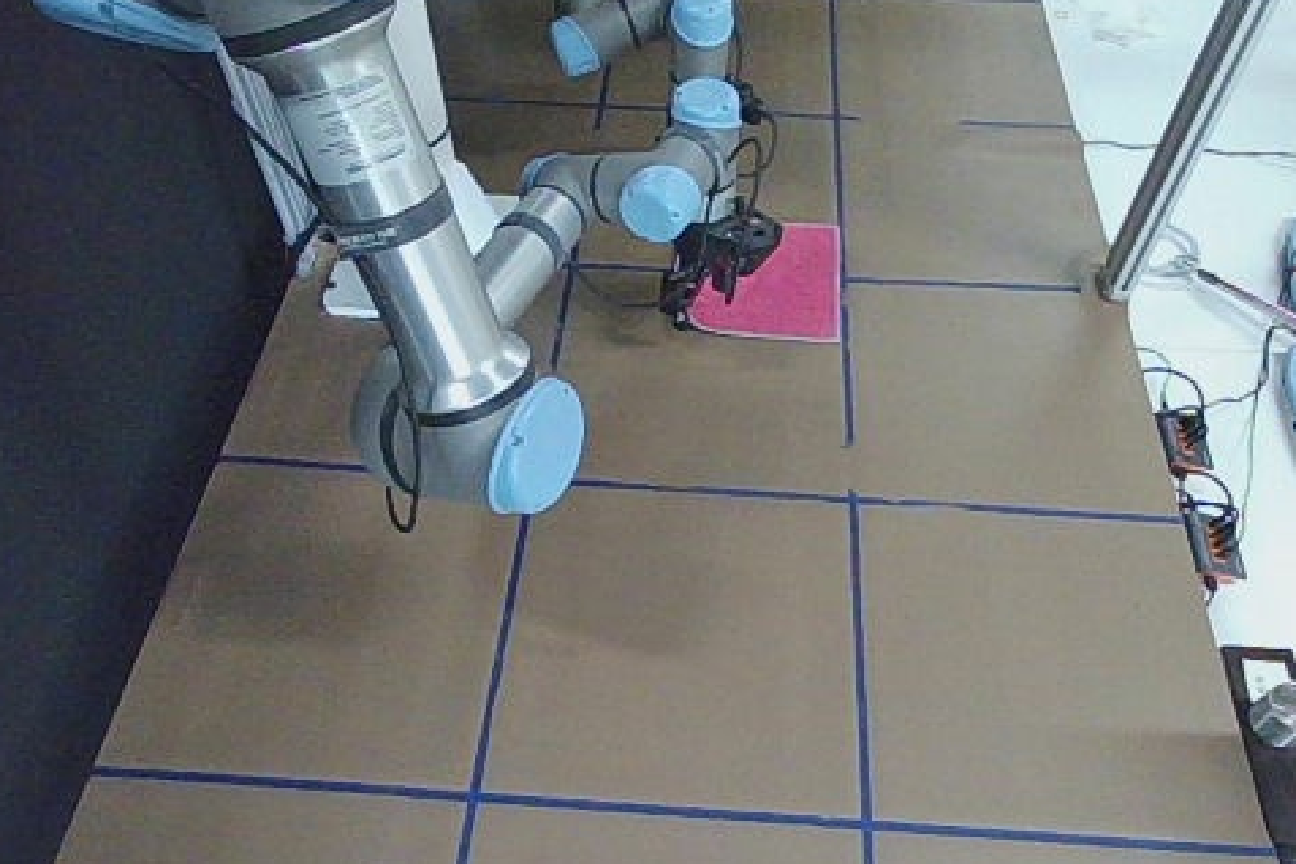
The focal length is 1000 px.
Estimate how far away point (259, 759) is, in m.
1.044
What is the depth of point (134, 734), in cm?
105.7
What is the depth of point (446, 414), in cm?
79.9
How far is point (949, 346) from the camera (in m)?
1.389
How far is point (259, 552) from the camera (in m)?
1.187
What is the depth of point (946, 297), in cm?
144.7
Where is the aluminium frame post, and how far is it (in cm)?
(1166, 177), 126.2 cm
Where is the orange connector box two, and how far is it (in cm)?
(1210, 525), 129.2 cm
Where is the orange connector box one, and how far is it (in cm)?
(1185, 436), 137.3 cm
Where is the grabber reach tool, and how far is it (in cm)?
(1172, 254), 162.8 cm
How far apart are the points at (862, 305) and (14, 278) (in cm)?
102.6
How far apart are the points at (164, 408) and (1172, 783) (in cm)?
129.2
